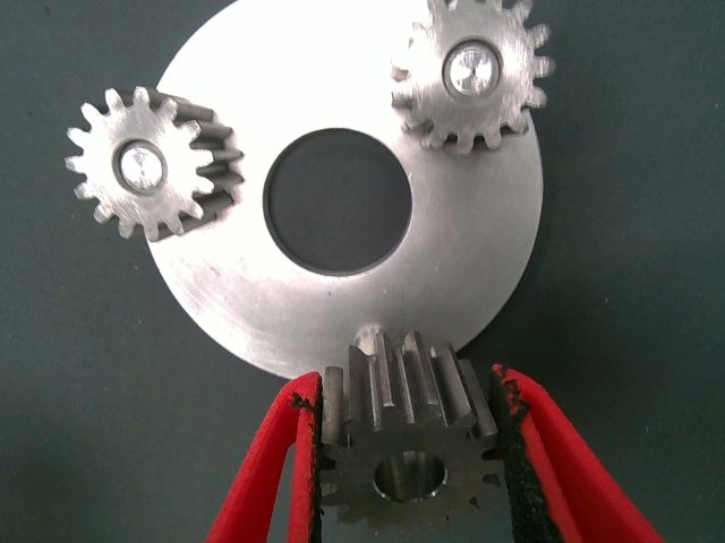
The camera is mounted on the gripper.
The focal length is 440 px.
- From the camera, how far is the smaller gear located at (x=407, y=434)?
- 8.2 cm.
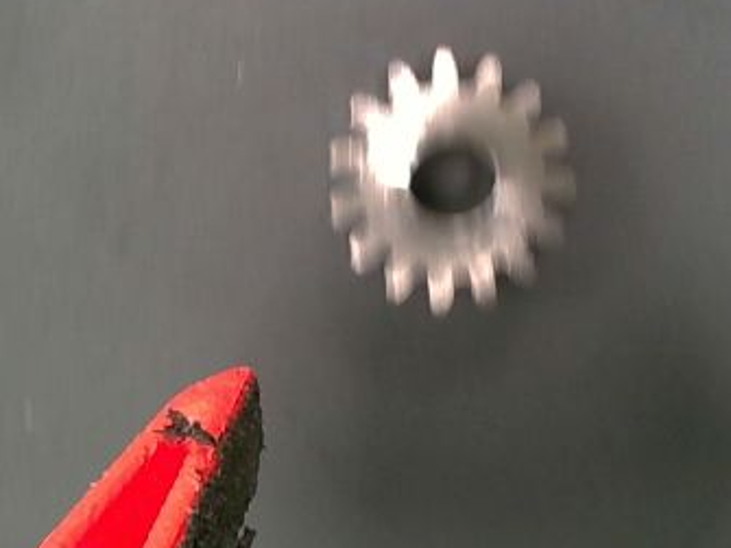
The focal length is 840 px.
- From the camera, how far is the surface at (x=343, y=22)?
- 16.3 cm.
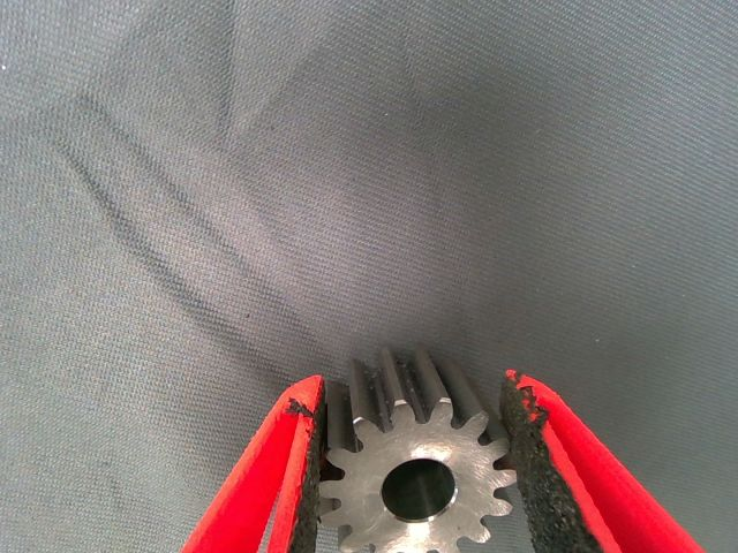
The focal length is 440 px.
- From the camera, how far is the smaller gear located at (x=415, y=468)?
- 8.9 cm.
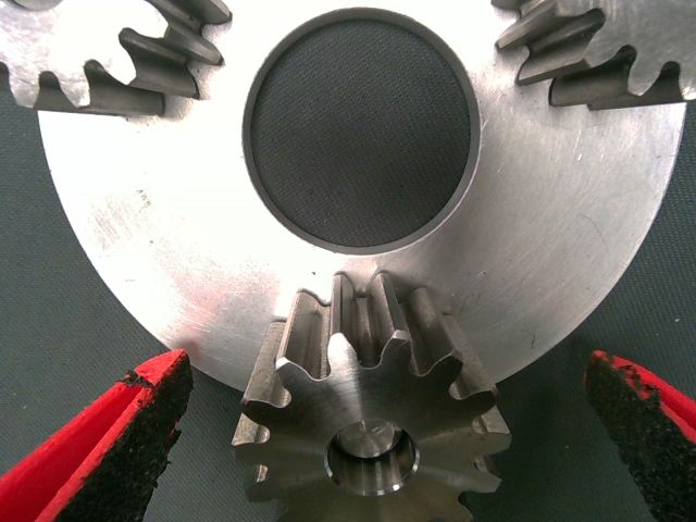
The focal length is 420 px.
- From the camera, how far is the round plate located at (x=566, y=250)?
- 9.6 cm.
